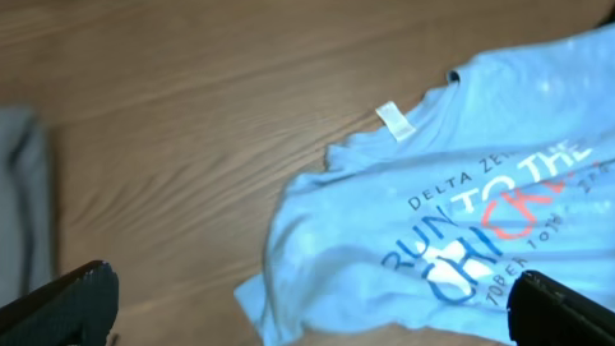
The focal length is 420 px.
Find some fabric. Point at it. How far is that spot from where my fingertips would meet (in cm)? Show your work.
Where the fingertips would meet: pixel (313, 285), depth ≈ 9.5 cm
Fabric: pixel (551, 176), depth ≈ 50.5 cm
Forward = object depth - fingertip depth = 50.5 - 9.5 = 41.0 cm
Right of the fingertips ≈ 28.8 cm
Down from the fingertips ≈ 1.3 cm
Total distance = sqrt(forward^2 + right^2 + down^2) = sqrt(41.0^2 + 28.8^2 + 1.3^2) = 50.1 cm
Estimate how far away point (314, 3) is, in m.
0.547
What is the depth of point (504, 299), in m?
0.444
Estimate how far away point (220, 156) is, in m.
0.470
